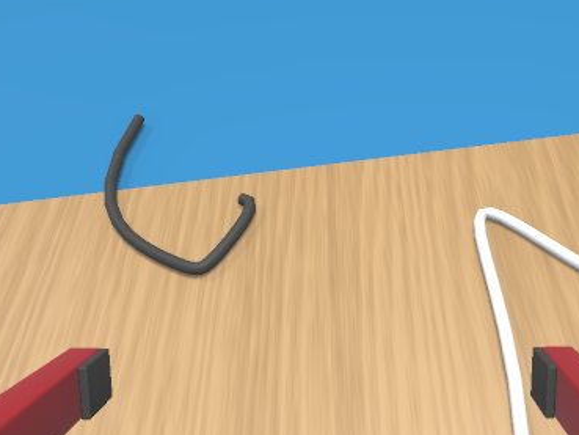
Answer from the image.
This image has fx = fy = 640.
From the lens, the spot at pixel 265,234 is about 0.31 metres away.
The depth at the spot at pixel 240,98 is 0.40 metres.
The segment joining the spot at pixel 273,418 and the spot at pixel 265,234 has a length of 0.10 metres.
Of the two, the spot at pixel 269,123 and the spot at pixel 273,418, the one nearest the camera is the spot at pixel 273,418.
The camera sees the spot at pixel 559,63 at a depth of 0.37 metres.
